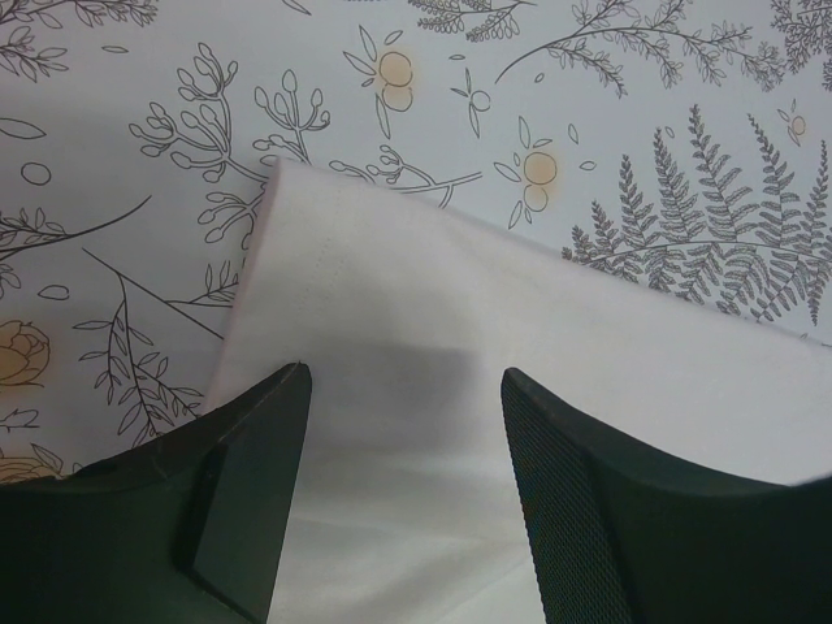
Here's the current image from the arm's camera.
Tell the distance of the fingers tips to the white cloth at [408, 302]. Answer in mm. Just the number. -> 25
